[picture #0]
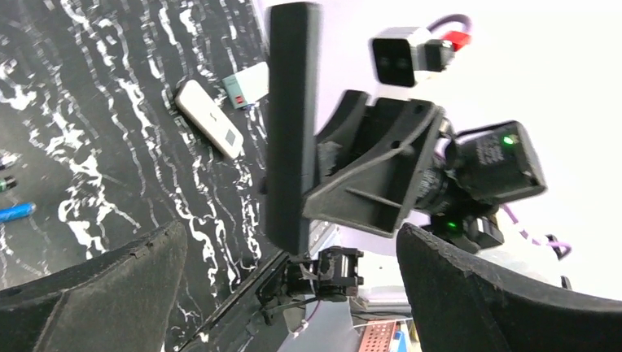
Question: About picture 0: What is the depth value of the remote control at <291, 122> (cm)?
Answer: 20.1

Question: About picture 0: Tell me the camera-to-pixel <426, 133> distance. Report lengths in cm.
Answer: 24.8

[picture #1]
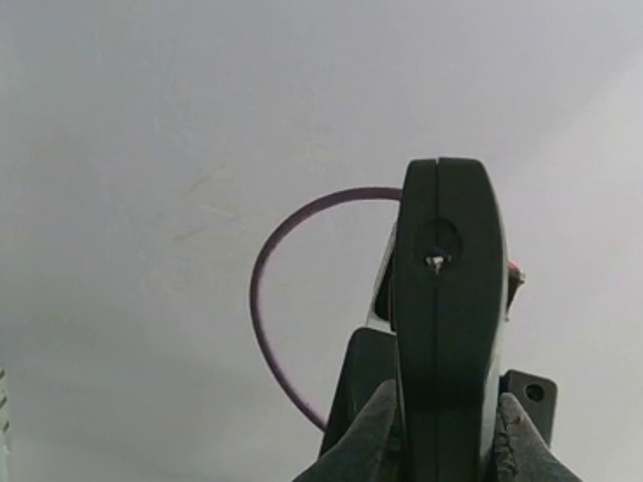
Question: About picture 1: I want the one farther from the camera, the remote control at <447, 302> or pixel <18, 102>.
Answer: pixel <18, 102>

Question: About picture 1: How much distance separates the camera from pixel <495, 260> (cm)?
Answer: 9.0

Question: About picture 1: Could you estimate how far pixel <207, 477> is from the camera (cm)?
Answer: 83.9

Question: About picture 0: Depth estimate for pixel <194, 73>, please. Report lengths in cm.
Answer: 54.1

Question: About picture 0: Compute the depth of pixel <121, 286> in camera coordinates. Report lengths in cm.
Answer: 9.2

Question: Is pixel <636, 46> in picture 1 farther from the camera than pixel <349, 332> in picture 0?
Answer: no

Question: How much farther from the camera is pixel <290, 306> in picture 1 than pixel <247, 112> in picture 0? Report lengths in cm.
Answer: 13.2

